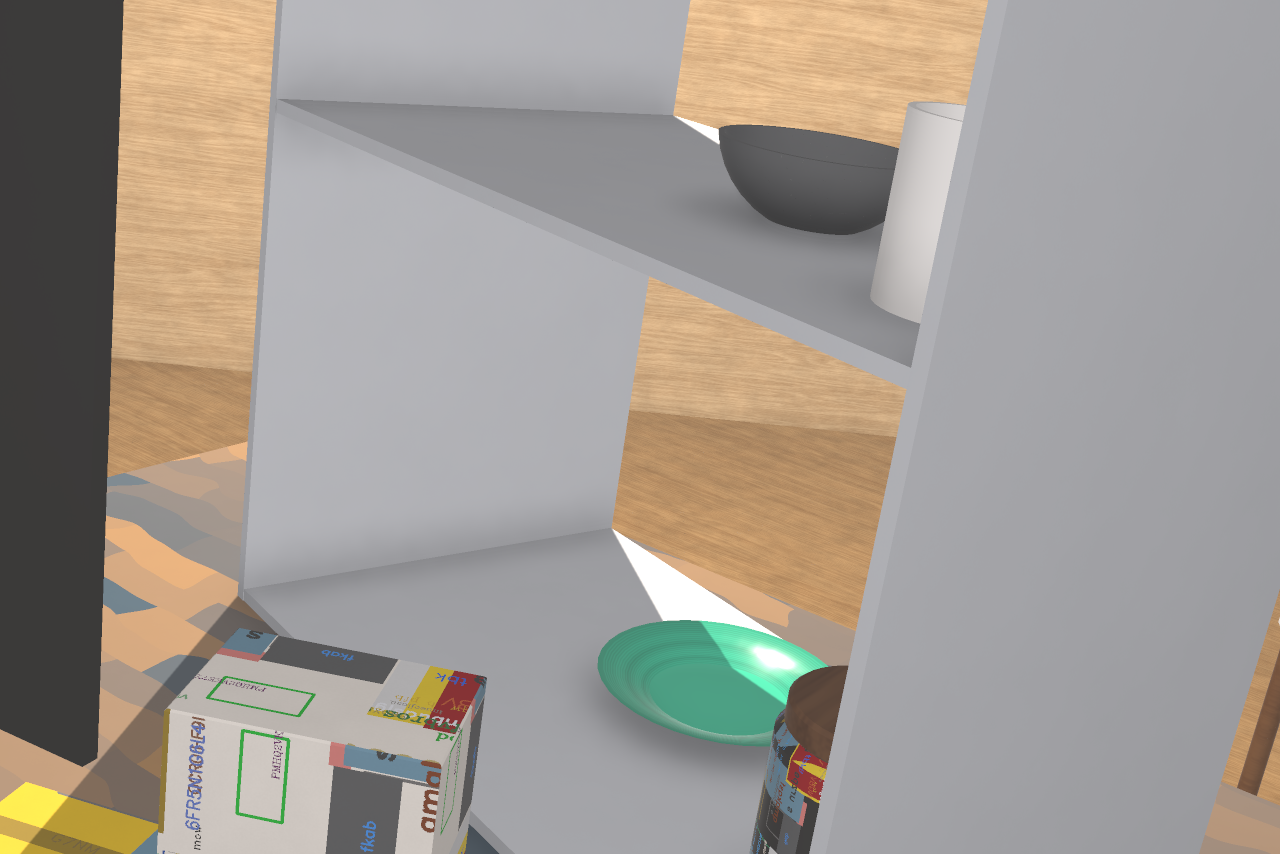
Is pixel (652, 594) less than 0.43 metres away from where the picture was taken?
no
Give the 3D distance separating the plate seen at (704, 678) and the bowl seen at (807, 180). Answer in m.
0.369
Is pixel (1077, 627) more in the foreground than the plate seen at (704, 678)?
yes
